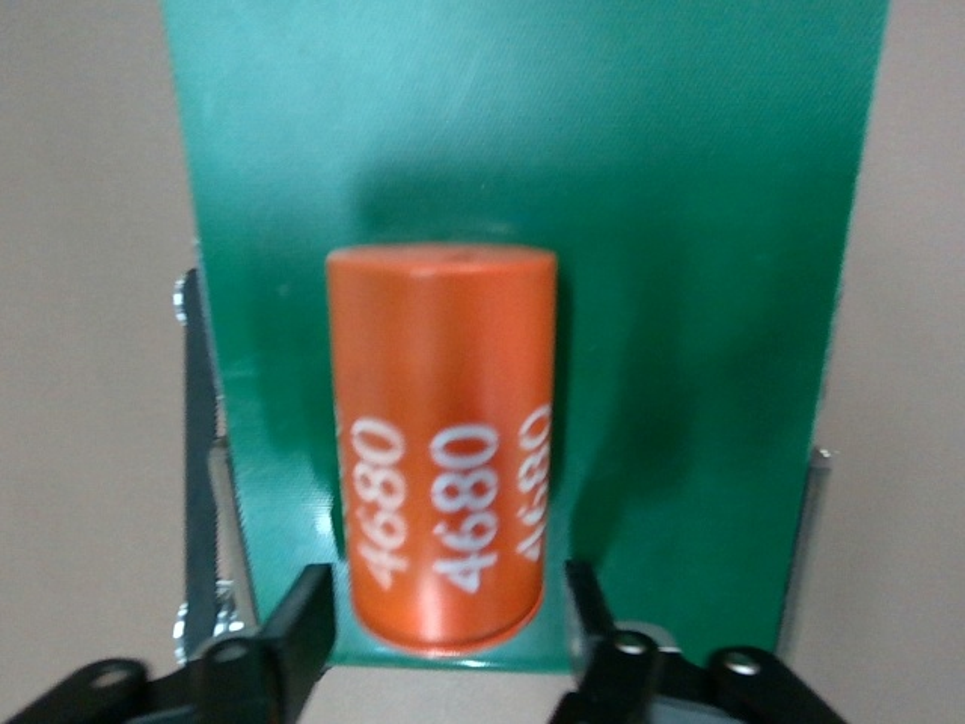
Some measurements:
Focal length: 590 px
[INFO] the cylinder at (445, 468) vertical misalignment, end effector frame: up by 0.047 m
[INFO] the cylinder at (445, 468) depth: 0.114 m
